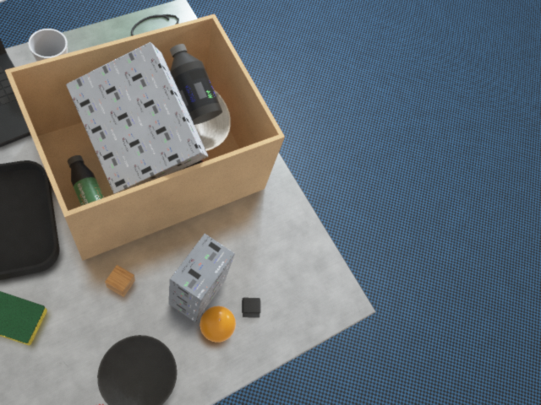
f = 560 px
### Looking at this photo, what's the depth of the surface at (457,152) (m)?
About 2.471 meters

### How far away does the bottle at (193,86) sit from the point where this was shot (m)?
About 1.018 meters

### How far apart, point to point, are the box at (136,119) and the surface at (525,258) (m)?
About 1.911 meters

